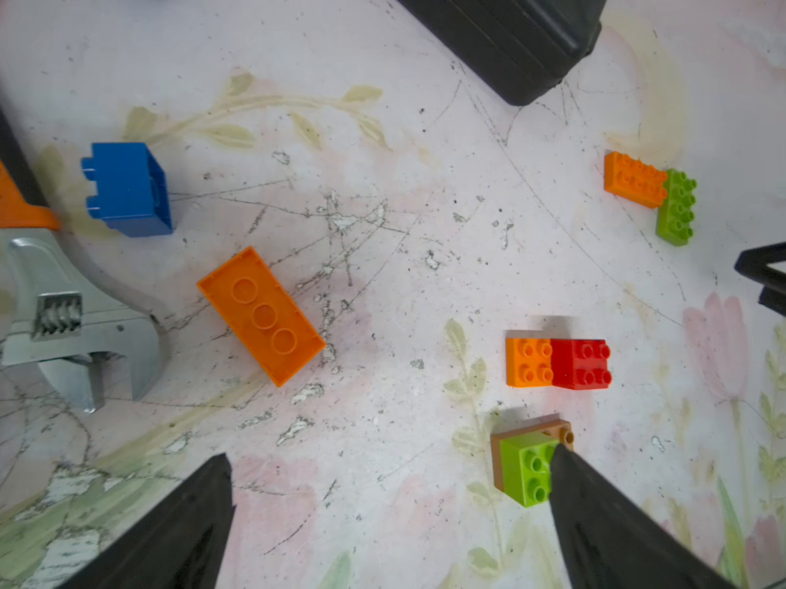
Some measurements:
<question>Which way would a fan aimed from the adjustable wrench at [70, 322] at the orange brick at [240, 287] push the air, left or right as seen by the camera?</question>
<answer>right</answer>
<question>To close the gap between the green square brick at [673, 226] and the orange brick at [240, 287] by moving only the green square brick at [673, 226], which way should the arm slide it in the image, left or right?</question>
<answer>left</answer>
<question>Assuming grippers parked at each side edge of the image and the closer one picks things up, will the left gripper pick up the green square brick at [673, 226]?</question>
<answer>no</answer>
